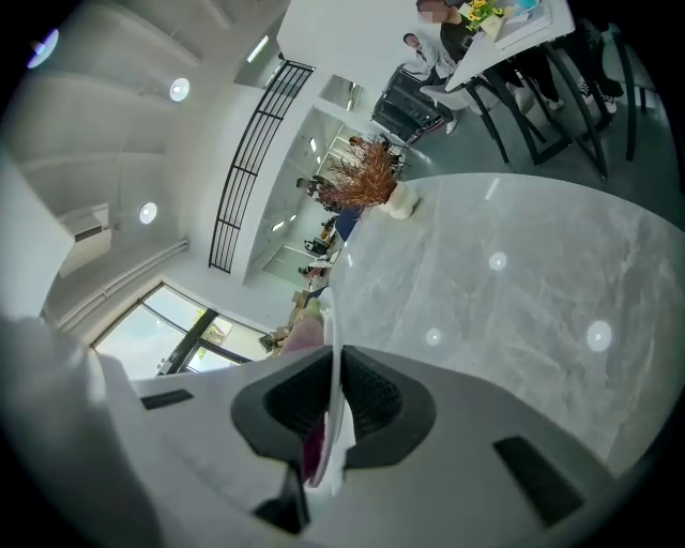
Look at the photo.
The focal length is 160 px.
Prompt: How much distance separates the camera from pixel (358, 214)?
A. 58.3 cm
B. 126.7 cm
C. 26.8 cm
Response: B

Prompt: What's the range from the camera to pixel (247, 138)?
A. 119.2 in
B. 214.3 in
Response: A

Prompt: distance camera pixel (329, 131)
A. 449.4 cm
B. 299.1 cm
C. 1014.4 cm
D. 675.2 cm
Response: A

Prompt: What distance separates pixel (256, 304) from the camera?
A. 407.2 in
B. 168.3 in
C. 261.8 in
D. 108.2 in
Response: B

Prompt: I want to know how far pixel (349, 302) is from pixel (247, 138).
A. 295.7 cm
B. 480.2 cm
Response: B

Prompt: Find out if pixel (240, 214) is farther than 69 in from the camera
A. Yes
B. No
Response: A

